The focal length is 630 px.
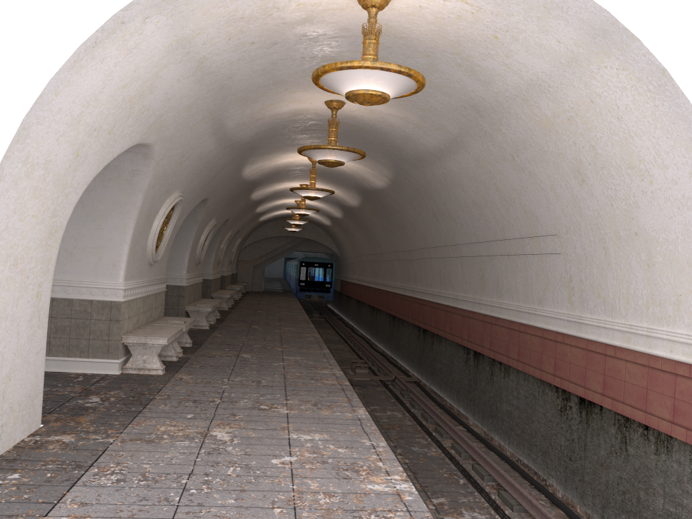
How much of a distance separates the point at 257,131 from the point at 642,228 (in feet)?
20.7

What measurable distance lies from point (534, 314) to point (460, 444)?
2.32m

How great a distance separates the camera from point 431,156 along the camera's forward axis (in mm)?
10282

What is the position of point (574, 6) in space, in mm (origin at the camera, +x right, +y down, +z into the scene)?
(1717, -1904, 4787)

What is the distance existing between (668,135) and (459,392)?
797 cm

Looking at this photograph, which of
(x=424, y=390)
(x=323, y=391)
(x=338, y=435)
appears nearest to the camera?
(x=338, y=435)

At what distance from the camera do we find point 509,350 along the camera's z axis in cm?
956

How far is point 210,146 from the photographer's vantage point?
9.47 m

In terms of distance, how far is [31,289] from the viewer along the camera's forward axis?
5.23 meters

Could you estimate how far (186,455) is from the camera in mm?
5143

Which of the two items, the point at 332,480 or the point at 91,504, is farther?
the point at 332,480

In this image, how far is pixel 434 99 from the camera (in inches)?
315

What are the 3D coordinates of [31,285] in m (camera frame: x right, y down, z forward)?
(-2.61, 0.22, 5.23)

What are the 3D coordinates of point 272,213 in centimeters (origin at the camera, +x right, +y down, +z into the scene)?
(-322, -203, 2771)

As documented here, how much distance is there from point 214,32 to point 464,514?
5800 millimetres

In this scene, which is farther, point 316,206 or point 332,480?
point 316,206

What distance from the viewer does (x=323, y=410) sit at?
7.04 metres

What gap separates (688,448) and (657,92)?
10.1 feet

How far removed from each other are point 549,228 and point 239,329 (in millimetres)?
8863

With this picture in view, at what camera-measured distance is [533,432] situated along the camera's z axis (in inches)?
345

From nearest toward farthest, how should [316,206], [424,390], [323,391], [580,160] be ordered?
[580,160] → [323,391] → [424,390] → [316,206]

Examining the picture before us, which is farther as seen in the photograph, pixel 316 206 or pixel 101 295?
pixel 316 206

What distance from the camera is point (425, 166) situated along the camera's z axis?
10994mm
